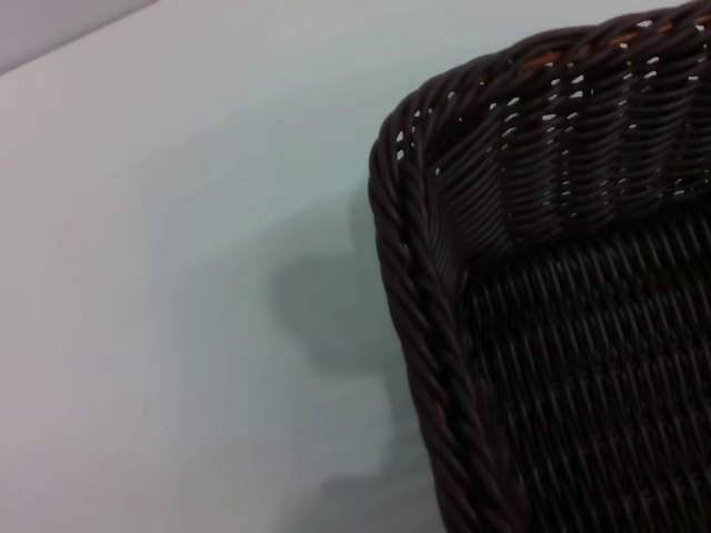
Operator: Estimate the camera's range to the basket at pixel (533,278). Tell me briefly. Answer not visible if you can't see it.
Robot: Measured from the camera, the basket at pixel (533,278) is 29.7 centimeters away.
